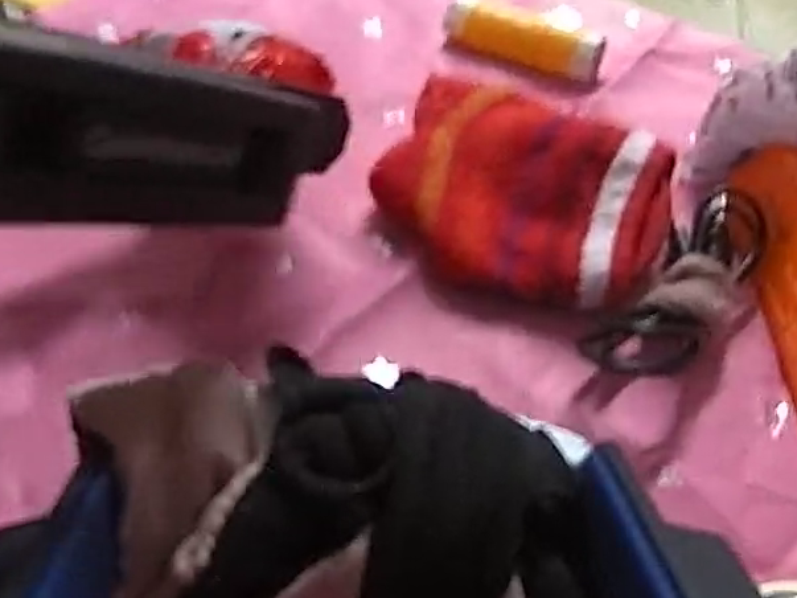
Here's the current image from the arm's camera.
**Question:** Width across the red cloth seen at (550, 205), please. (Unit: cm)
**Answer:** Roughly 7.6 cm

**Question:** From the camera, how far is the red cloth seen at (550, 205)? (Unit: cm)
**Answer:** Roughly 20.2 cm

